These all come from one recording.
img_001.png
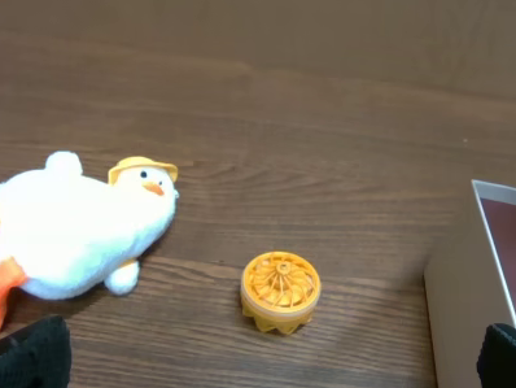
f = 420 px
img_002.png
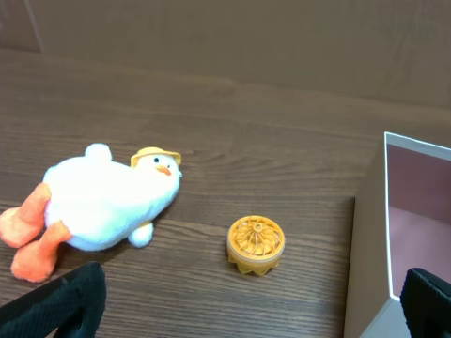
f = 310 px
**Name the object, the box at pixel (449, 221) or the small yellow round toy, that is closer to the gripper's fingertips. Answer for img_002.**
The small yellow round toy

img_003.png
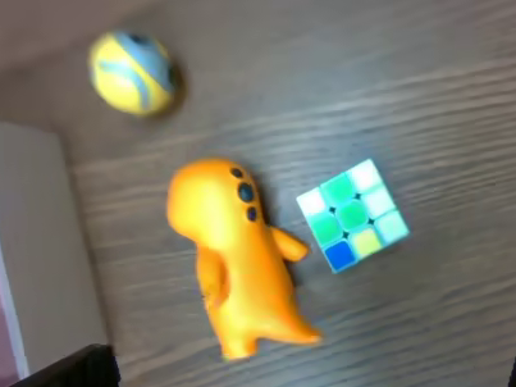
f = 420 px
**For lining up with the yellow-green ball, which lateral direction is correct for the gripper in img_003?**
Left

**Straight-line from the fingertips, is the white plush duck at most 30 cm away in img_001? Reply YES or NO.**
YES

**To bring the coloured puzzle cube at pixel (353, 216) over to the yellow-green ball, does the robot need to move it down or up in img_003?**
Up

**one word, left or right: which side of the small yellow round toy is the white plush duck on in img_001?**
Left

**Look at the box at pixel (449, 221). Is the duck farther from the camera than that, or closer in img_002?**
Closer

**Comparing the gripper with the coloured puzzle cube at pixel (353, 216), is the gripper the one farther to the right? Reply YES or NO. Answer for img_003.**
NO

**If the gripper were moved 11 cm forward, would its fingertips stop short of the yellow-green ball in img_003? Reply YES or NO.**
YES

